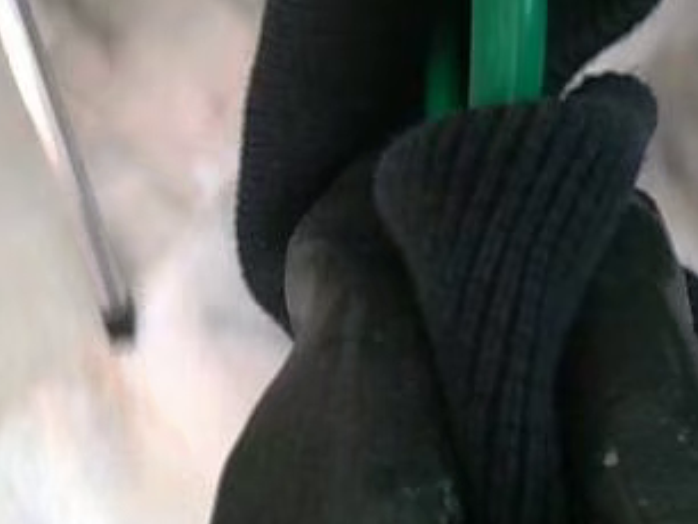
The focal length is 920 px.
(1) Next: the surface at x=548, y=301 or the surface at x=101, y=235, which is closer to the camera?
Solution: surface at x=548, y=301
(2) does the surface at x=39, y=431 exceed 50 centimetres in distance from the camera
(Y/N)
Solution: Y
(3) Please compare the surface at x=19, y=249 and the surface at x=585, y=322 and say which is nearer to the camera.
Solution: surface at x=585, y=322
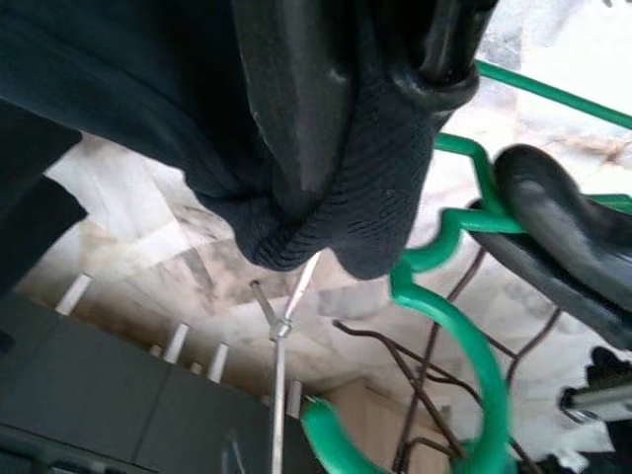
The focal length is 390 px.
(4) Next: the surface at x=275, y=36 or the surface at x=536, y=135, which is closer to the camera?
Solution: surface at x=275, y=36
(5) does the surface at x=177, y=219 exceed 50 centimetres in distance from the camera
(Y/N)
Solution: Y
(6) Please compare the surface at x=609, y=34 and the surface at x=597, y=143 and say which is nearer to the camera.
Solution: surface at x=609, y=34
